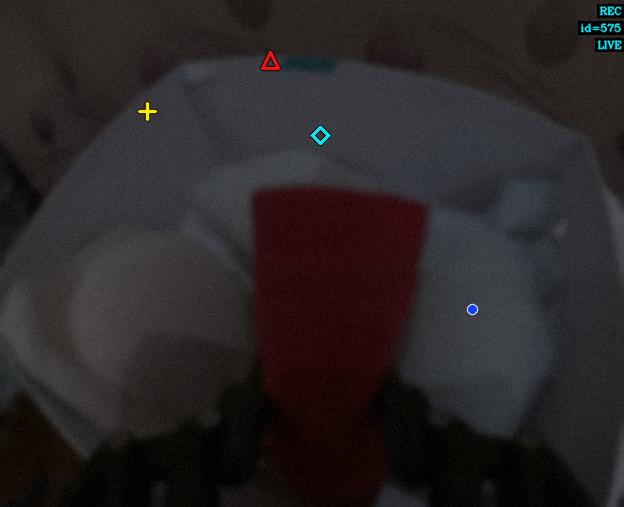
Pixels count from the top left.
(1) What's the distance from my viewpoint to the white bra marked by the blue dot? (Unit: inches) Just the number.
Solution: 4.9
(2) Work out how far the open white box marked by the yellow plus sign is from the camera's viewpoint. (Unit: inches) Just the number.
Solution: 7.4
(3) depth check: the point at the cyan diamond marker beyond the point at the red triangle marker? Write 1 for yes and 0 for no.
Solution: 1
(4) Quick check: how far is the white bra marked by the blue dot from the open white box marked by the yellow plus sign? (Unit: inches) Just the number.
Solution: 9.4
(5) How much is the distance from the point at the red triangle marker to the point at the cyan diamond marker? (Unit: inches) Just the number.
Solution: 2.6
